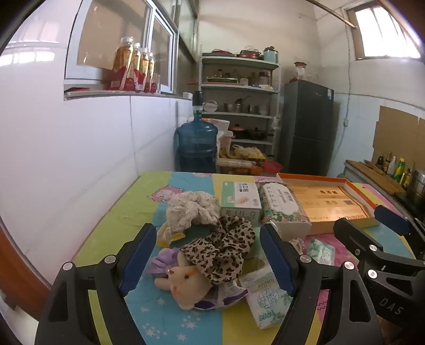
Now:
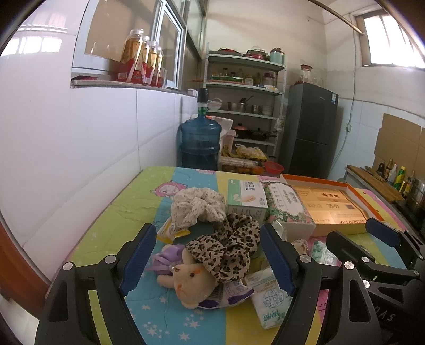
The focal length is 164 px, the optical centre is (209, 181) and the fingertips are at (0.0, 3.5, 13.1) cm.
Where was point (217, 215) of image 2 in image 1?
[211, 218]
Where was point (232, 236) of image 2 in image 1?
[225, 238]
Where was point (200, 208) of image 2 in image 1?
[193, 212]
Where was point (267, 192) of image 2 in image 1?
[261, 192]
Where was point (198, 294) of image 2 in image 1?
[193, 295]
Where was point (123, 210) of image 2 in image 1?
[121, 216]
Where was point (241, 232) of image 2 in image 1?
[233, 234]
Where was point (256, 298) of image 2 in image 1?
[251, 298]
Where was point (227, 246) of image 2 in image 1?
[220, 248]
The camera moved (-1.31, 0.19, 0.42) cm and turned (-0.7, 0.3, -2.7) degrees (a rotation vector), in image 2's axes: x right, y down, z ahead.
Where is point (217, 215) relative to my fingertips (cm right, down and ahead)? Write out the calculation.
In image 1: (211, 218)
Lens distortion: small
With the camera's turn undone = (211, 218) rotated by (0.7, -0.3, 2.7) degrees = (208, 216)
Disparity in x = 208 - 217 = -9 px, too small to triangulate
Depth ≈ 23.7 cm
Right of the camera = (x - centre x) * depth / focal length = (217 - 209) * 23.7 / 164 = 1.2 cm
Down from the camera = (y - centre y) * depth / focal length = (215 - 181) * 23.7 / 164 = 4.9 cm
From the fingertips = (right, down, depth) - fingertips = (1.2, 4.9, 23.7) - (0.0, 3.5, 13.1) = (1.2, 1.4, 10.6) cm
Between the fingers? no
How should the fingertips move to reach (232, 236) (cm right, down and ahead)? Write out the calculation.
In image 1: (225, 238)
Lens distortion: small
With the camera's turn undone = (225, 238) rotated by (0.7, -0.3, 2.7) degrees = (221, 236)
Disparity in x = 221 - 232 = -11 px
Pixels from centre = 221 - 209 = 12 px
Depth = (focal length * move right - pixels from centre * move ahead) / disparity = (164 * (-1.31) - 12 * 0.42) / (-11) = (-214.84 - 5.04) / (-11) = -219.88 / (-11) = 20.0 cm
Right of the camera ≈ 3.0 cm
Down from the camera ≈ 7.1 cm
From the fingertips = (right, down, depth) - fingertips = (3.0, 7.1, 20.0) - (0.0, 3.5, 13.1) = (3.0, 3.6, 6.9) cm
Between the fingers? no
